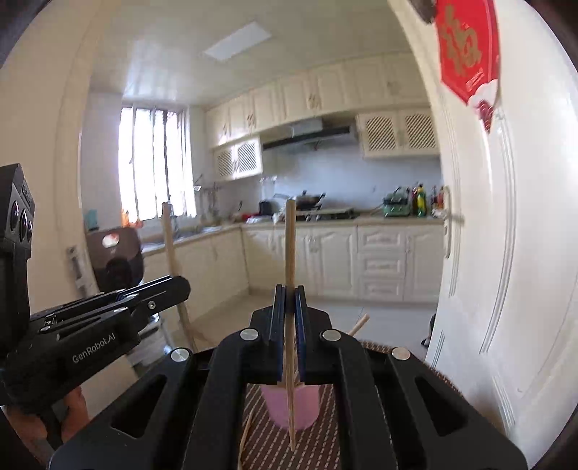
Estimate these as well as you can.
Query: What's the camera depth reading for the spot at pixel [309, 426], in m? Number only.
Result: 0.24
Query: How far from the camera would you say the pink cup located at [278, 409] is, in m? Number only.
Result: 0.23
Query: Along the viewing direction, how far away is the spot at pixel [332, 316], in m? Number only.
Result: 1.73
Query: Estimate how far from the lens the spot at pixel [355, 244] is. Answer in m. Number only.
Result: 1.75
Query: If you stretched a string from the pink cup located at [278, 409] straight to the spot at pixel [315, 146], how long would it be, in m? Number only.
Result: 2.16
Query: Compared to the spot at pixel [445, 210], how much farther from the lens is the spot at pixel [293, 169], in m? Number only.
Result: 1.82
Query: What depth does the camera see the spot at pixel [315, 146] at, in m? Number only.
Result: 2.06
